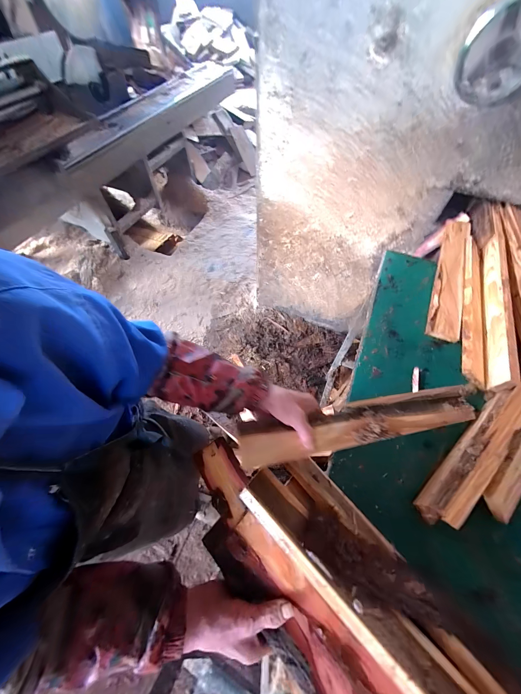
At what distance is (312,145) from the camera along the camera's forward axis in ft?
2.745

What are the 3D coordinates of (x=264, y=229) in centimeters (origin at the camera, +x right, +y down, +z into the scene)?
(1.7, -56.8, 117.9)

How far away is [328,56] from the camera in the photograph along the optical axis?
2.098ft

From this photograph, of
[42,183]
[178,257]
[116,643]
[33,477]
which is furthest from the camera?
[178,257]

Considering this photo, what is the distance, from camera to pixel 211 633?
29.7cm

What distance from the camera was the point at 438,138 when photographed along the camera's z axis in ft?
2.361

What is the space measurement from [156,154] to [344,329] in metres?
1.993

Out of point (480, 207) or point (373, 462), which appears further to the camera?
point (480, 207)

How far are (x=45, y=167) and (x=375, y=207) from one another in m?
1.660

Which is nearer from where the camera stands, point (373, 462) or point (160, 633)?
point (160, 633)

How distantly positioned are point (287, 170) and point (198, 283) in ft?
3.676

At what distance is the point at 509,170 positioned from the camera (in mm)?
714

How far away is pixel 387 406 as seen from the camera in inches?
18.28

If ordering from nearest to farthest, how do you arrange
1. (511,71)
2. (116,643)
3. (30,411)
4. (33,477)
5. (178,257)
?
(30,411) < (33,477) < (116,643) < (511,71) < (178,257)

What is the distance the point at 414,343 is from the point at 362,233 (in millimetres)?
601

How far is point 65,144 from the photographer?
127.8cm

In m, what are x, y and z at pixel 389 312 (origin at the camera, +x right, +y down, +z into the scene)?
(0.362, -0.096, 0.685)

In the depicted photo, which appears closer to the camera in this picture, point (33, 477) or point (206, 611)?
point (33, 477)

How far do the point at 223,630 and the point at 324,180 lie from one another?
3.874 ft

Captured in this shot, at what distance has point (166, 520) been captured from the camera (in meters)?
0.646

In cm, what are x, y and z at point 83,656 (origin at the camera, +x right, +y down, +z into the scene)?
(-19.3, 33.8, 26.6)

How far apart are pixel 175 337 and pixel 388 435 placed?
41.3 centimetres

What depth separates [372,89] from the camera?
2.253ft
